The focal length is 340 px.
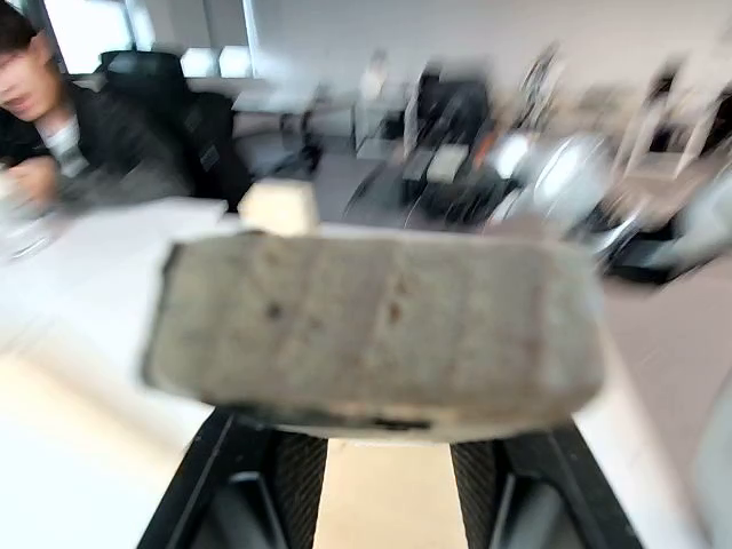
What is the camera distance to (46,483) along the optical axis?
298 mm

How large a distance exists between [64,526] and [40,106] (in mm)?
967

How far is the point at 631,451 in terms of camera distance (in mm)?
325

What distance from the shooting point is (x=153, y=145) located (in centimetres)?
85.6

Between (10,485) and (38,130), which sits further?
(38,130)

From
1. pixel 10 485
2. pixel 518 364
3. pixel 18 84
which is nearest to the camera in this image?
pixel 518 364

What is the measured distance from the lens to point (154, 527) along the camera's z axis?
0.049 meters

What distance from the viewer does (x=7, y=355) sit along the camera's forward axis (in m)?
0.428

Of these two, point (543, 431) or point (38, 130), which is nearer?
point (543, 431)

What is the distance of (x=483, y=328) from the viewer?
1.86 inches

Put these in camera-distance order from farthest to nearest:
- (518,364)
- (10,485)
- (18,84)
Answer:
(18,84)
(10,485)
(518,364)

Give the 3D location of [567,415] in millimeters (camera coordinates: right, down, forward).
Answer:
(26, 16, 47)

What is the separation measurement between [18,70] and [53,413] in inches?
32.72

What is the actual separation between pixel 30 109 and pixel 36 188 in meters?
0.229

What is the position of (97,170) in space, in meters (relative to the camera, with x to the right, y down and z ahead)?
(-0.624, -0.281, 0.778)

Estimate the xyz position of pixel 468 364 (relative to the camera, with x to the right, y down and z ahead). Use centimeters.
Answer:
(1.2, 0.9, 4.6)

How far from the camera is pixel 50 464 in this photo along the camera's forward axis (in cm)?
31.1

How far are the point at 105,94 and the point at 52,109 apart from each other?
12.3cm

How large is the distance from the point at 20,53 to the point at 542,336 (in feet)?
3.783

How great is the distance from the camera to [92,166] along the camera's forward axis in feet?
2.831

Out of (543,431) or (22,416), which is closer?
(543,431)

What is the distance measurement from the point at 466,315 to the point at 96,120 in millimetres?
1131

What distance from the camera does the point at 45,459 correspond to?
316 mm
